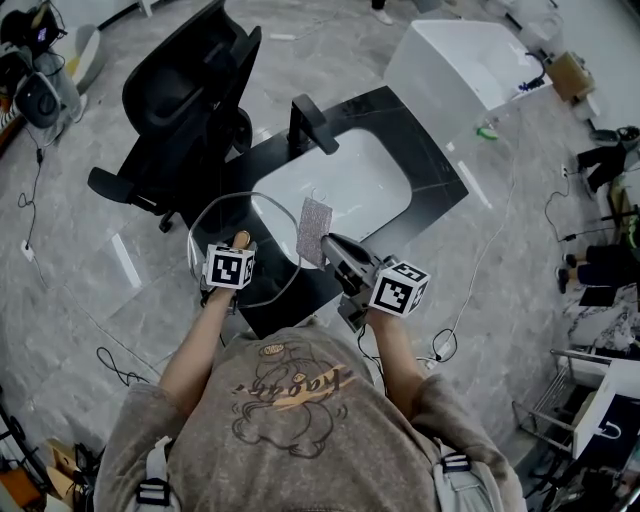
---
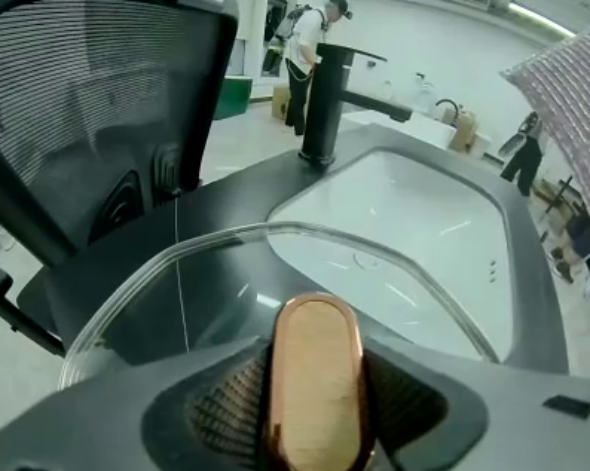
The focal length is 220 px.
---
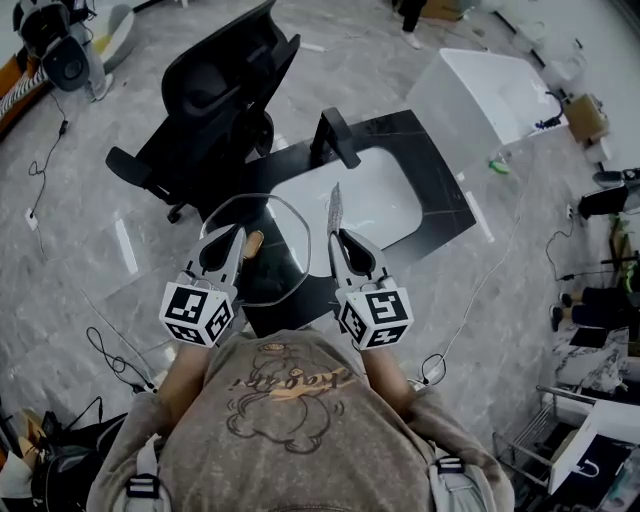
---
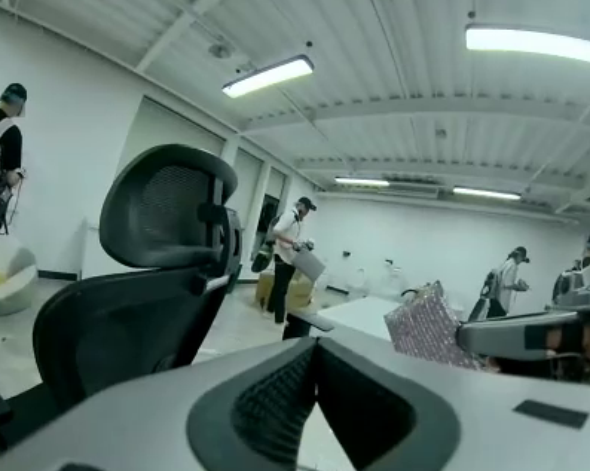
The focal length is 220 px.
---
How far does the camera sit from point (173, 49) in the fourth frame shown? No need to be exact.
Point (173, 49) in the fourth frame shown sits about 2039 millimetres away.
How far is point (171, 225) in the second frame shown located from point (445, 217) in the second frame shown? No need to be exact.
About 392 millimetres apart.
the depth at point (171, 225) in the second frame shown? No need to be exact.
About 224 millimetres from the camera.
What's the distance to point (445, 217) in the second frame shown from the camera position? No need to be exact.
Depth: 324 millimetres.
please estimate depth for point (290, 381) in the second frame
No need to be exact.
I'd estimate 91 millimetres.
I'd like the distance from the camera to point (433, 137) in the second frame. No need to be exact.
The depth is 1320 millimetres.
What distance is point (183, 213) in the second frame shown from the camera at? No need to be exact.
240 millimetres or so.
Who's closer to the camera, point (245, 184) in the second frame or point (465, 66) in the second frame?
That's point (245, 184) in the second frame.
